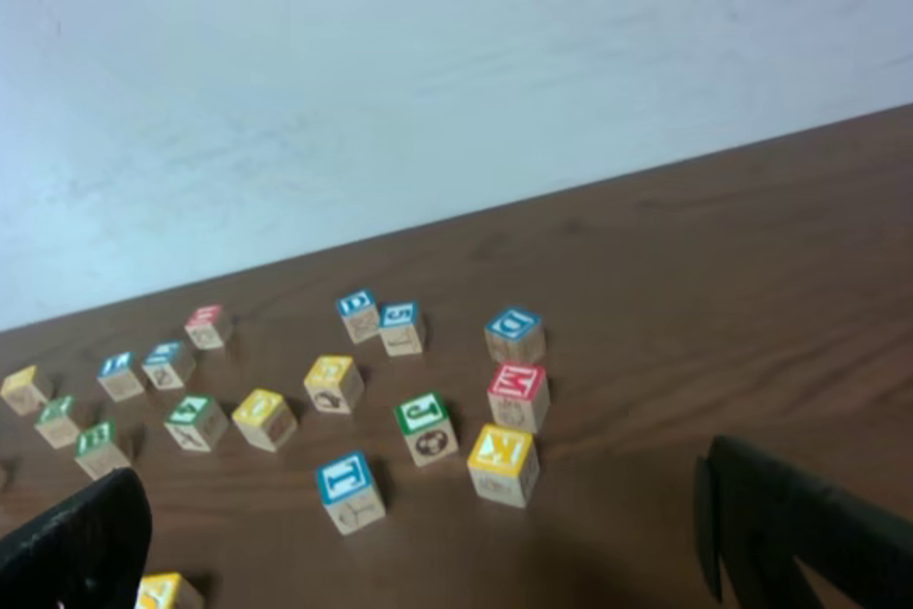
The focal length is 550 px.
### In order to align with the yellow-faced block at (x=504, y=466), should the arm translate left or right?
For the yellow-faced block at (x=504, y=466), it's right.

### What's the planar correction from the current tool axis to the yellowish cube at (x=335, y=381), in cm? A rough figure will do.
Go 5 cm to the left and 15 cm down.

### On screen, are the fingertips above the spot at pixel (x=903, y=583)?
Yes.

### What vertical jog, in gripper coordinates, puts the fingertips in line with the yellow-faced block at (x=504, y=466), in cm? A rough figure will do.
Go 14 cm down.

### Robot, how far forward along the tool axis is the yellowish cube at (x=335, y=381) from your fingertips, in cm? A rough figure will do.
27 cm more.

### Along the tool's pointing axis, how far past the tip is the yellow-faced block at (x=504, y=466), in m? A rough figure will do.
0.17 m in the pointing direction.

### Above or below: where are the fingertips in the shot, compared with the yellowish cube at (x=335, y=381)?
The fingertips appear below the yellowish cube at (x=335, y=381) in the shot.

